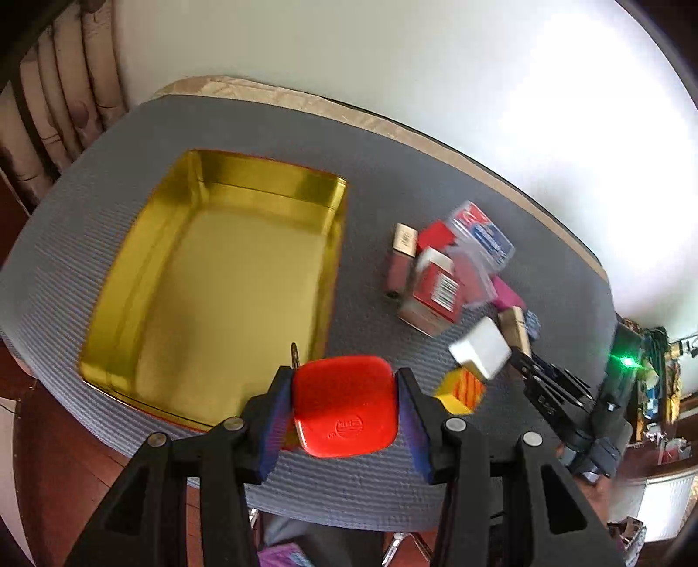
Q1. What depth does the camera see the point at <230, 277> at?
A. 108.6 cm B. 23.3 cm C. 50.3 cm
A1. B

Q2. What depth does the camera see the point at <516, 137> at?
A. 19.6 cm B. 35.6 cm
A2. B

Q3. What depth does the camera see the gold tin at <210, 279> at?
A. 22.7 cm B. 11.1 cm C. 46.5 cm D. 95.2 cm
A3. A

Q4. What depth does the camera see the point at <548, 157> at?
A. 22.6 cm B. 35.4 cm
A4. B

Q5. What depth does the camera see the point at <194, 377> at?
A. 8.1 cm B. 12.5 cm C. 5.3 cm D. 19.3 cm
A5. D

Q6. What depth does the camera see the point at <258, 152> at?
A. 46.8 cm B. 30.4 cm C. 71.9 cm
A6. B

